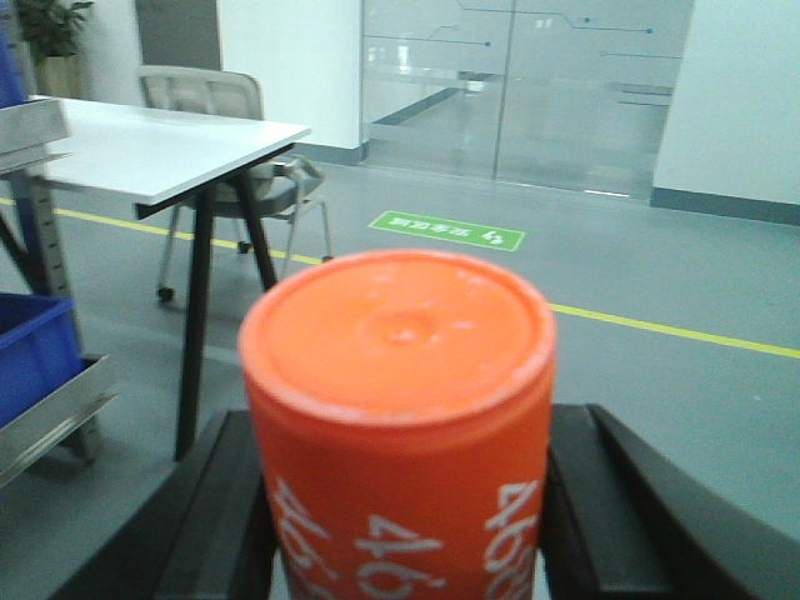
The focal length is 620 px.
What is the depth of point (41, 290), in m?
1.310
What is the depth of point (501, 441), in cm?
7.5
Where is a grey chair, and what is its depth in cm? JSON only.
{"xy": [206, 94], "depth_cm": 185.8}
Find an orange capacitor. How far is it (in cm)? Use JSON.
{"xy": [400, 414], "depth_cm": 7.1}
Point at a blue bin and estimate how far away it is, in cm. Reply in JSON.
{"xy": [28, 351], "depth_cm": 118.0}
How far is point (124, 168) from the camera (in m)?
1.340
